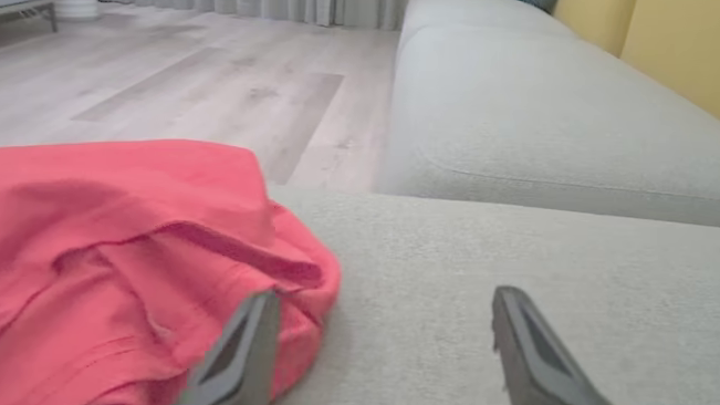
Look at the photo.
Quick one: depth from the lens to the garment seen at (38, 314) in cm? Its depth is about 19.2 centimeters.
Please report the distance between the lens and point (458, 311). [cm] Roughly 31.4 centimeters from the viewpoint.
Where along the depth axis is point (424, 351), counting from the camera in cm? Its depth is about 28.3 centimeters.
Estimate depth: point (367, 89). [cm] Around 230.9 centimeters.
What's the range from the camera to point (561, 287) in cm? Looks like 34.4 centimeters.
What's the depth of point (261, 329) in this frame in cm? Approximately 9.2 centimeters.
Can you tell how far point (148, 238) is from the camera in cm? Close to 21.7 centimeters.
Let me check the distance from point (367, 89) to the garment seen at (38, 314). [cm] Somewhere around 218.2 centimeters.
